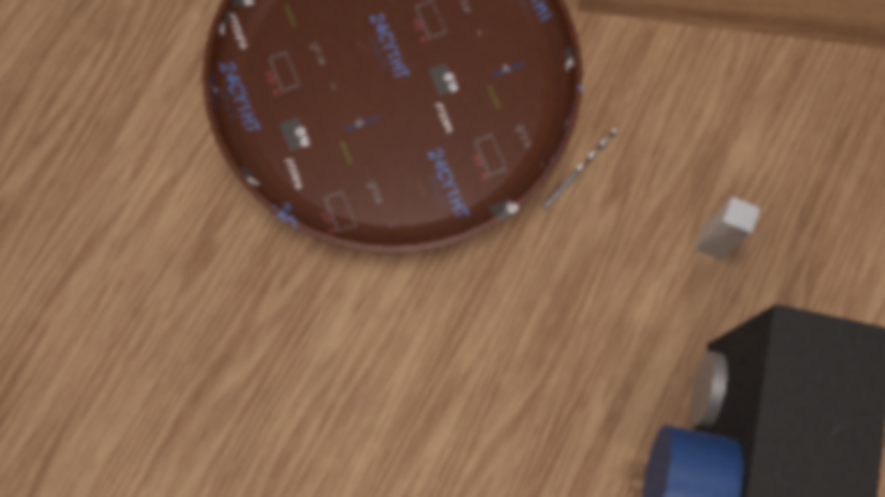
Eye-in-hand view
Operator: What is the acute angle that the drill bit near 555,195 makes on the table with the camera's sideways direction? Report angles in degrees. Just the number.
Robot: 48
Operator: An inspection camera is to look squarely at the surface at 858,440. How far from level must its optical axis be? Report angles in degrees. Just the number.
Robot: 90
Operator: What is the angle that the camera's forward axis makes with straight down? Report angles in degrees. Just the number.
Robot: 16
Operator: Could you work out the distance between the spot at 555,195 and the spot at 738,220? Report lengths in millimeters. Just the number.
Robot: 99
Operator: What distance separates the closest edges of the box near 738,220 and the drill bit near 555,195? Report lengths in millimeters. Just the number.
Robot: 68
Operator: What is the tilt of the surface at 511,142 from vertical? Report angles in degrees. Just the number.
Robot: 90
